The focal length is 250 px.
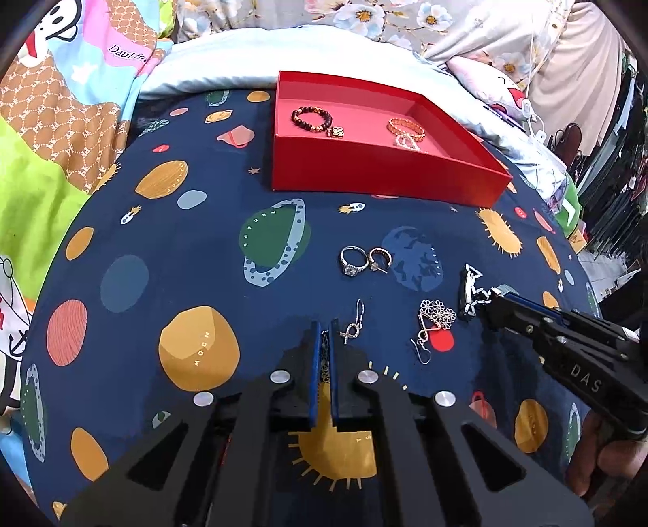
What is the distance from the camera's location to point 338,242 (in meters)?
0.170

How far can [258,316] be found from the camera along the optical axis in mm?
132

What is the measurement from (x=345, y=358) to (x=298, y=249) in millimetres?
88

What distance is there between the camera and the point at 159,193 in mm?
171

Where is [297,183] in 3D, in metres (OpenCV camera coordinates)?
(-0.020, -0.062, 0.184)

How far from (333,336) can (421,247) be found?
11.4 cm

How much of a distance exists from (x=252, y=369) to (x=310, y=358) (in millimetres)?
43

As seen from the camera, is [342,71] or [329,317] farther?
[342,71]

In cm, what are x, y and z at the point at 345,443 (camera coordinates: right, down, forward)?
(1.1, 9.0, 10.1)

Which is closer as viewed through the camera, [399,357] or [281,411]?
[281,411]

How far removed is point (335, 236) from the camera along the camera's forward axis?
172 millimetres

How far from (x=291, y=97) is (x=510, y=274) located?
36.8 centimetres

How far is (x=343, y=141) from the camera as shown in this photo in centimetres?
15.7

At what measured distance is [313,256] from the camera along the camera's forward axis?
161mm

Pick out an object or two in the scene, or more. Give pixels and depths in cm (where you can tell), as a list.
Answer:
- red tray (385, 175): 18.7 cm
- filigree drop earring (324, 357)
- silver stone ring (352, 262)
- rose-gold hoop earring (380, 258)
- gold chain bracelet (405, 125)
- navy planet-print bedspread (162, 251): 14.2 cm

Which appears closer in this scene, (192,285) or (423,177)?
(192,285)

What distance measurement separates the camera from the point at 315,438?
100 mm

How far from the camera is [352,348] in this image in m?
0.096
